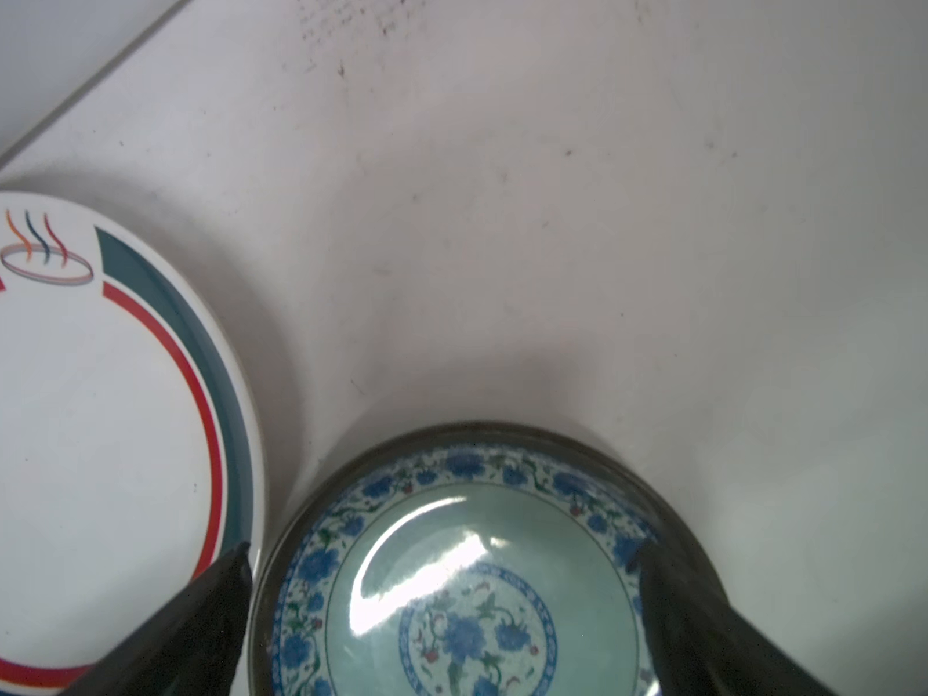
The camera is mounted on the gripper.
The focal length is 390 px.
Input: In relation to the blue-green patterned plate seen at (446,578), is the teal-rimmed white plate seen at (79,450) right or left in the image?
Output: left
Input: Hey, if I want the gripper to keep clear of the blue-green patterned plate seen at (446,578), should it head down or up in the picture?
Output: up
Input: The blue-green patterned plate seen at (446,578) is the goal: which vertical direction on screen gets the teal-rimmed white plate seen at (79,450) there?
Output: down
